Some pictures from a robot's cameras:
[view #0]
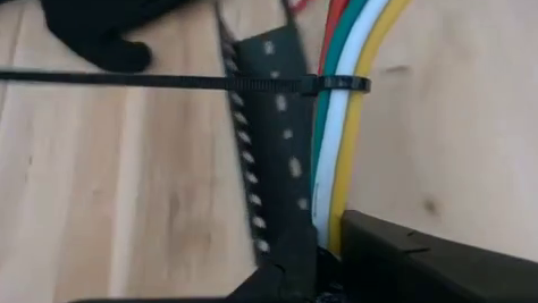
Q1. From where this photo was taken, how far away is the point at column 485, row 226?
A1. Somewhere near 19.7 centimetres.

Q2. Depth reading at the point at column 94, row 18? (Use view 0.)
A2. The point at column 94, row 18 sits about 33.5 centimetres away.

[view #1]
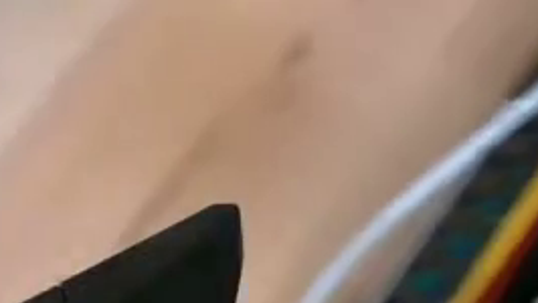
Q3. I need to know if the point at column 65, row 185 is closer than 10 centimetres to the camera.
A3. No.

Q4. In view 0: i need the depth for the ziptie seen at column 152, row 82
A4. 30.9 centimetres or so.

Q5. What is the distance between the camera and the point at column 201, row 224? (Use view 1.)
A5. About 10.1 centimetres.

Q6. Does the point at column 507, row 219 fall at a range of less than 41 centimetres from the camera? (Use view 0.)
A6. Yes.

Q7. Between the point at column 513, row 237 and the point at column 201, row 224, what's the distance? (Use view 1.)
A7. About 11.4 centimetres.

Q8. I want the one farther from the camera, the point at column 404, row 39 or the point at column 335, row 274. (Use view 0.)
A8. Probably the point at column 404, row 39.

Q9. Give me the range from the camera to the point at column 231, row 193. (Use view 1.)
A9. I'd estimate 22.0 centimetres.

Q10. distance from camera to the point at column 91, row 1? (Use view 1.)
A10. Roughly 20.9 centimetres.

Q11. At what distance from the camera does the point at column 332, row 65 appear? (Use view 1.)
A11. I'd estimate 21.6 centimetres.

